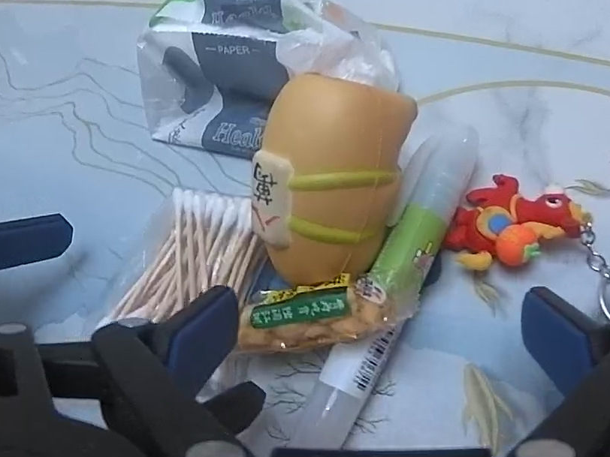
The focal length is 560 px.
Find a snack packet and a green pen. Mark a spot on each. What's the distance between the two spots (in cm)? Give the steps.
Snack packet: pixel (312, 317), depth: about 16.6 cm
Green pen: pixel (394, 275), depth: about 18.0 cm
Offset across the image: about 2.8 cm
Depth offset = 18.0 - 16.6 = 1.4 cm
Distance = sqrt(offset across the image^2 + depth offset^2) = sqrt(2.8^2 + 1.4^2) = 3.1 cm
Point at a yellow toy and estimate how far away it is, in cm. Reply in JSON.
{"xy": [335, 199], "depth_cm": 16.9}
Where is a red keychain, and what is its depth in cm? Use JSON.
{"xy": [514, 230], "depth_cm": 19.4}
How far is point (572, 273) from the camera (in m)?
0.202
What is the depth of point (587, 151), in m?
0.232
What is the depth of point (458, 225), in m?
0.204
